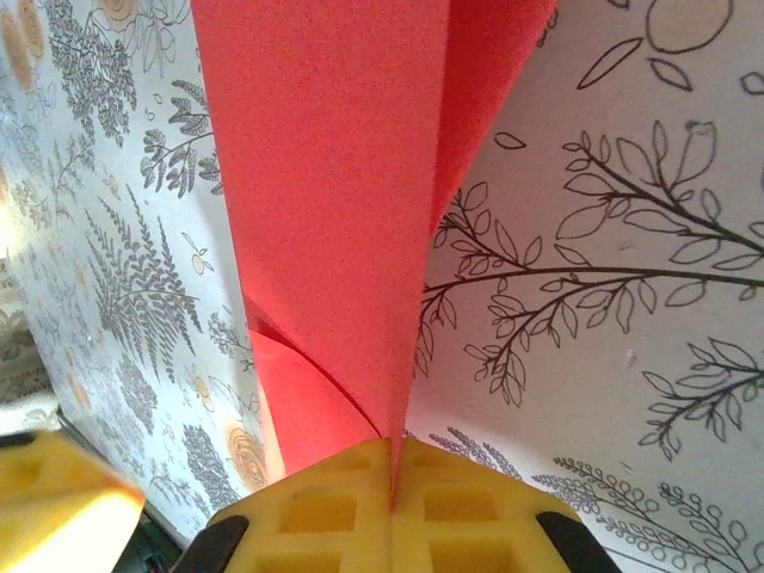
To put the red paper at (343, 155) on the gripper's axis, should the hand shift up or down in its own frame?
up
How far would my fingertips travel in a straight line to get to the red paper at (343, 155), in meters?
0.064
